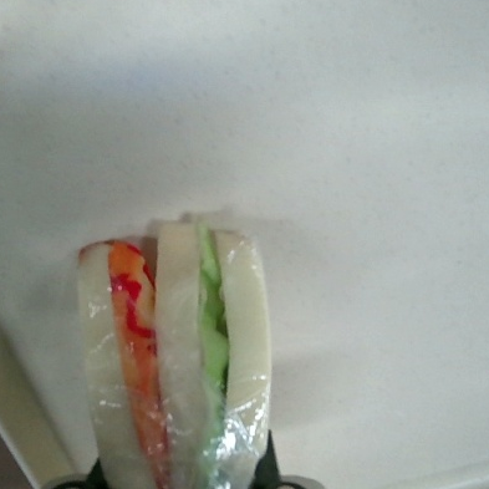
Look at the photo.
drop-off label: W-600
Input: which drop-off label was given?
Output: The drop-off label is W-600.
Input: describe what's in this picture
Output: A plastic-wrapped sandwich with red-orange and green fillings sits against a pale speckled surface, with dark gripper tips at the bottom edge.
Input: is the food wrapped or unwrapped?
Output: wrapped in clear plastic
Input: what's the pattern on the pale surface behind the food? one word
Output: speckled
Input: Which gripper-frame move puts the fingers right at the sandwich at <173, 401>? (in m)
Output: left: 0.002 / up: 0.032 / back: 0.037
